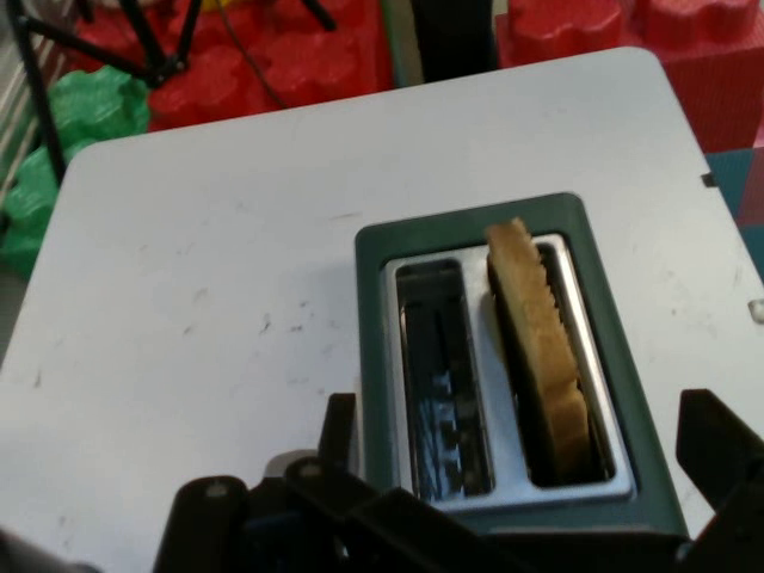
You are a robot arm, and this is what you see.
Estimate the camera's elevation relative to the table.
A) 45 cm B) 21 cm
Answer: A
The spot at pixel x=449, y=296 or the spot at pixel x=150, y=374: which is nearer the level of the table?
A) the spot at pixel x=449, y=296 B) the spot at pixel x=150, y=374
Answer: B
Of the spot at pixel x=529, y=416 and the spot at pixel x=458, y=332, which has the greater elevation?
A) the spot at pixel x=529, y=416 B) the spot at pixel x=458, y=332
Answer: A
